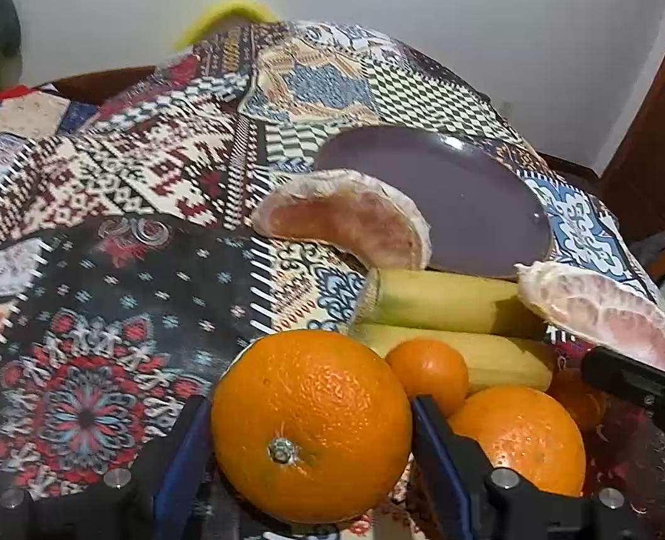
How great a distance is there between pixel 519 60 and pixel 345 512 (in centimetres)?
192.0

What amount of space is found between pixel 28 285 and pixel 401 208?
219 mm

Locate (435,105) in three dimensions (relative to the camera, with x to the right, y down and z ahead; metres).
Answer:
(0.158, -0.255, 0.542)

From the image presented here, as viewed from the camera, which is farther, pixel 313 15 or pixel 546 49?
pixel 546 49

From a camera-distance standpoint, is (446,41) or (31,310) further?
(446,41)

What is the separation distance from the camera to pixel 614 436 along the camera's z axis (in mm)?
164

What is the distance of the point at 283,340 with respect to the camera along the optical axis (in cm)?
11.1

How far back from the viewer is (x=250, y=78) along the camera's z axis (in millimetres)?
411

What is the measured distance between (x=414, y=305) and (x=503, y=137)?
1.606 feet

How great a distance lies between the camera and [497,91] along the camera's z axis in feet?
5.183

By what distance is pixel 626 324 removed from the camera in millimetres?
141

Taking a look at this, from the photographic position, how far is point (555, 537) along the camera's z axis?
0.185 feet

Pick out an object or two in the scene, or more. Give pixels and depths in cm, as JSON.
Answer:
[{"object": "patchwork-patterned tablecloth", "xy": [91, 289], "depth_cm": 15.8}]

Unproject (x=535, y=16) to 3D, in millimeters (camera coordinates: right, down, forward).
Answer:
(907, -1146, 1265)

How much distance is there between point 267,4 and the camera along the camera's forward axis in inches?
45.54

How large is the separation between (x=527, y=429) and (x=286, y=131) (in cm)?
32.3

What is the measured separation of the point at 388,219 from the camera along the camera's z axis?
0.214m

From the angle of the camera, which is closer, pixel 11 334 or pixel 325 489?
pixel 325 489
